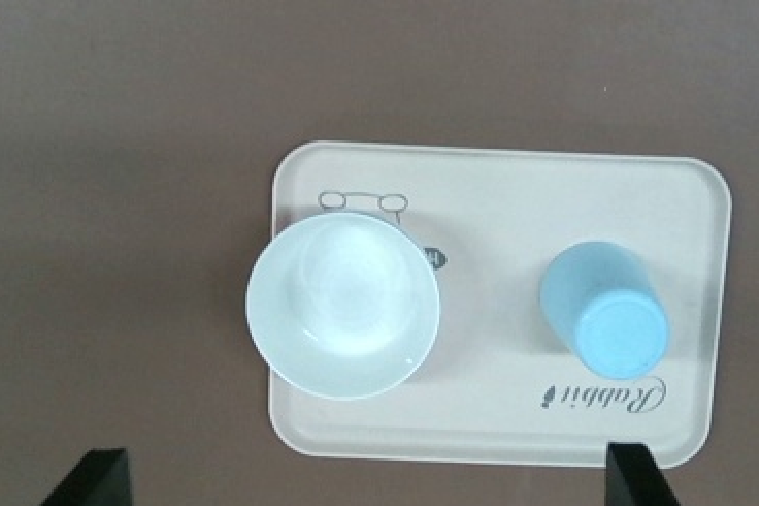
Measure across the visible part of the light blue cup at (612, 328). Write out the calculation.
True size ≈ 9.6 cm
Edge pixels: (572, 246), (636, 376)
Size in pixels = √((636 − 572)² + (376 − 246)²) = 145 px
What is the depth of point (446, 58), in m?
0.53
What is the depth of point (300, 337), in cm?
52.7
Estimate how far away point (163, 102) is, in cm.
53.3
